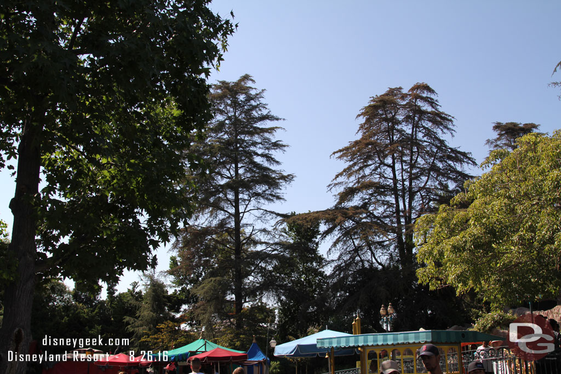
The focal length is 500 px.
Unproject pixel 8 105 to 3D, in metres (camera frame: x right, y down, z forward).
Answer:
(-4.88, -1.46, 8.91)

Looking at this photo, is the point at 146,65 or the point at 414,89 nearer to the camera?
the point at 146,65

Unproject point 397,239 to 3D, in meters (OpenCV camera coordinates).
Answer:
(7.24, 3.22, 30.72)

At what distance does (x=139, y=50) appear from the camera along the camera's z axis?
8.57m

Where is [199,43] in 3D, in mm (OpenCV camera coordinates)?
(-1546, -2746, 9500)

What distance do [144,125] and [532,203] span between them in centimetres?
1130

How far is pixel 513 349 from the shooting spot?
37.4ft

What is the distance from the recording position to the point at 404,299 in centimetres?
2956

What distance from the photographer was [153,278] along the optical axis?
40.3 m

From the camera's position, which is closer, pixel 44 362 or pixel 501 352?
pixel 501 352

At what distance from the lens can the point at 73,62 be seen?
8.10 metres

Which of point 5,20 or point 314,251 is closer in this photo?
point 5,20

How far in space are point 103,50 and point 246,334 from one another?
2292 centimetres

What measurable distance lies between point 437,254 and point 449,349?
647 centimetres

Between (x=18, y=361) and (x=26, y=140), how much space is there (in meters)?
3.93

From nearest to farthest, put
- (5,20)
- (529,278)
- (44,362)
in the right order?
(5,20), (529,278), (44,362)

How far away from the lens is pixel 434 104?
1340 inches

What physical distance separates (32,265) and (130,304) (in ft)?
112

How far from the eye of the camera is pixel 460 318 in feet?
93.6

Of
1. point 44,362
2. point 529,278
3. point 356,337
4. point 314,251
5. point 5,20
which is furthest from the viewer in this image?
point 314,251

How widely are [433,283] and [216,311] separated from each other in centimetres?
1451

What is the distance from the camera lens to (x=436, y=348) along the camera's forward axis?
15.5 feet

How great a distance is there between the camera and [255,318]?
29.8 meters
